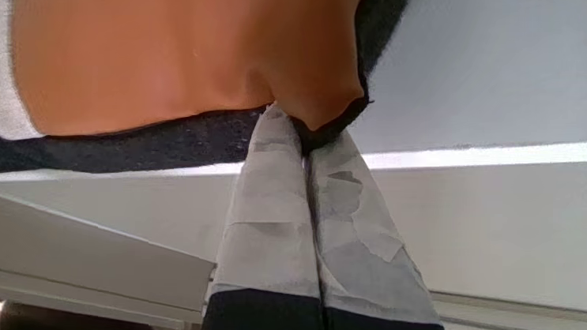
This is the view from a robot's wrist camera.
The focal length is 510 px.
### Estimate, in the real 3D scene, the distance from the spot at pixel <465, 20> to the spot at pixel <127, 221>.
About 66.1 centimeters

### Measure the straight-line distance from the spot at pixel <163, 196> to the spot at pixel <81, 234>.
About 14.9 centimeters

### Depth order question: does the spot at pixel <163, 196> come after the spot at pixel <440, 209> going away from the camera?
Yes

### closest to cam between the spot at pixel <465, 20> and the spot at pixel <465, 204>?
The spot at pixel <465, 20>

